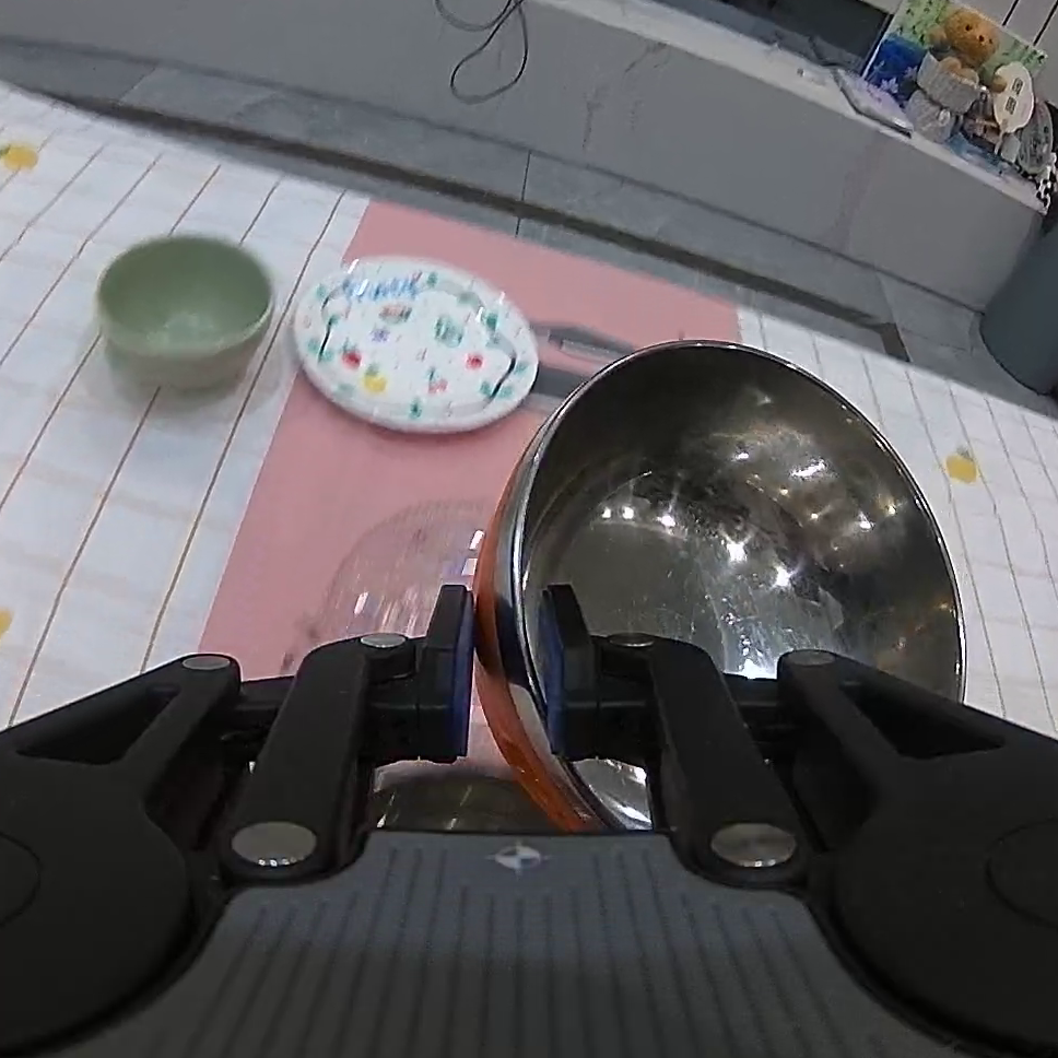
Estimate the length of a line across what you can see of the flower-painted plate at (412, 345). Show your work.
True size ≈ 14.6 cm
Edges: (293, 327), (537, 362)
Size in pixels = √((537 - 293)² + (362 - 327)²) = 246 px
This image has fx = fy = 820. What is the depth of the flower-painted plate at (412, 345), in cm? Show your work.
Depth = focal length · true size / size in pixels = 820 · 14.6 / 246 = 48.7 cm
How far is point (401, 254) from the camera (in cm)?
55.2
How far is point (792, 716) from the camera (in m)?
0.089
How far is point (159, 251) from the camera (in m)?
0.416
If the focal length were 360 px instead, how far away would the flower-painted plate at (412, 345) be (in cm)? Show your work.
Depth = focal length · true size / size in pixels = 360 · 14.6 / 246 = 21.4 cm
